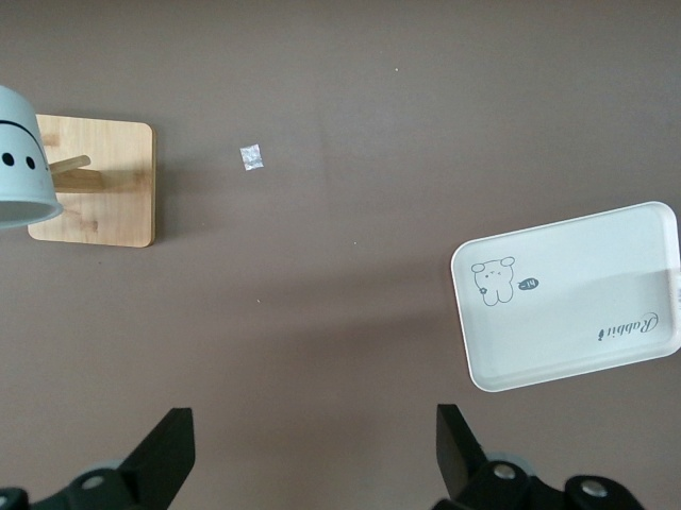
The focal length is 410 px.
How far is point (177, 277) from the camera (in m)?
0.558
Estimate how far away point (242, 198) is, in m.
0.545
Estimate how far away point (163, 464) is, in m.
0.125
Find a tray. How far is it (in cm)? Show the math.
Position in the image: (568, 298)
Edges: (557, 224), (589, 371)
Size in the image = sqrt((589 - 557)^2 + (371 - 224)^2) = 150 px
True size: about 21.5 cm
Distance = focal length * true size / size in the image = 410 * 21.5 / 150 = 58.8 cm
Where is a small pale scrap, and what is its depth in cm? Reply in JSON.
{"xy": [251, 156], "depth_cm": 53.8}
